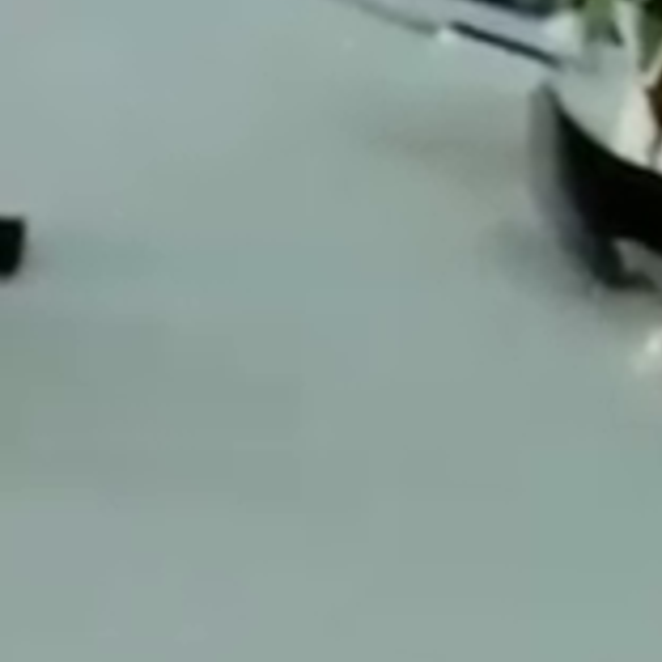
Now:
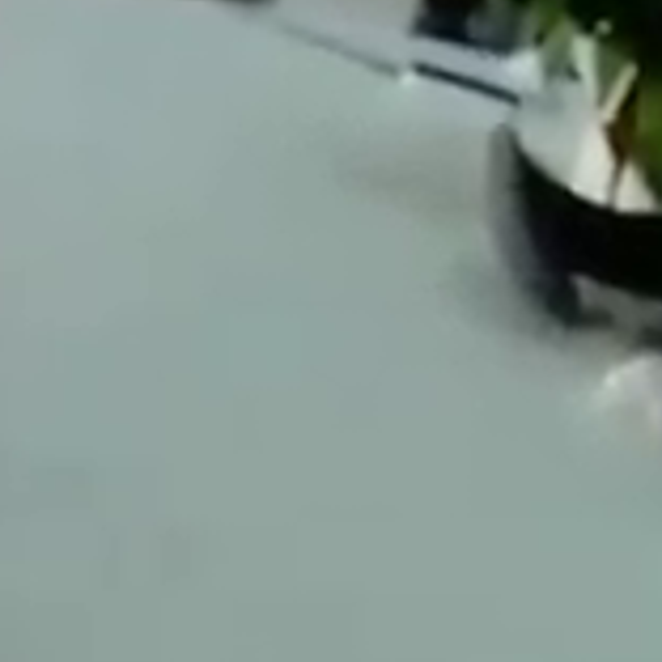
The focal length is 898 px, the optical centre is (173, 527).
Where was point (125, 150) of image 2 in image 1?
[161, 103]
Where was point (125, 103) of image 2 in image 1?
[160, 57]
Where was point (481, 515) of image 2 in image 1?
[521, 477]
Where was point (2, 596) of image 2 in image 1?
[35, 549]
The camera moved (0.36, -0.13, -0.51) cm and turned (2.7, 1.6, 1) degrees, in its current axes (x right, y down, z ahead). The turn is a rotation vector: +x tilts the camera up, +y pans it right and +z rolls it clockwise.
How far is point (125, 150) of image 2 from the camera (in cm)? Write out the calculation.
Same point in image 1: (161, 103)
Lens distortion: too large to triangulate
Depth: about 52.8 cm
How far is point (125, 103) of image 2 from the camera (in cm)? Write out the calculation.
Same point in image 1: (160, 57)
Lens distortion: too large to triangulate
Depth: about 59.8 cm
